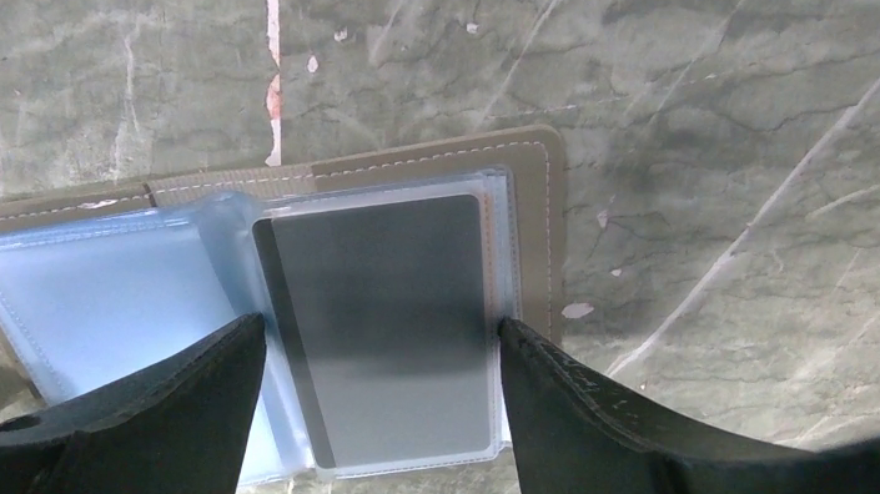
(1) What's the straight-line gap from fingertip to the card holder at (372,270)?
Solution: The card holder at (372,270) is 1.9 centimeters away.
